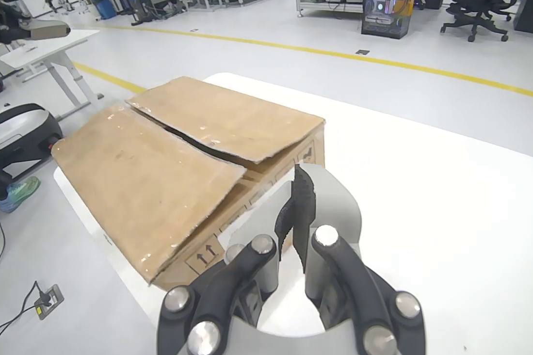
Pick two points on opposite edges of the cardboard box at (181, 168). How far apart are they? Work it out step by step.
Actual size ≈ 23.2 cm
Edge pixels: (102, 228), (270, 102)
Apparent size = sqrt((270 - 102)^2 + (228 - 102)^2) = 210 px
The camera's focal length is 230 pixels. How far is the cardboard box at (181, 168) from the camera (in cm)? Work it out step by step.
Depth = focal length * actual size / apparent size = 230 * 23.2 / 210 = 25.4 cm
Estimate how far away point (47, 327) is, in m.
0.852
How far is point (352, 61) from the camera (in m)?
2.140
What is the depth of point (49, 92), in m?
2.375
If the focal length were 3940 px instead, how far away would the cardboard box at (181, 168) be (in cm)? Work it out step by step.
Depth = focal length * actual size / apparent size = 3940 * 23.2 / 210 = 435.3 cm
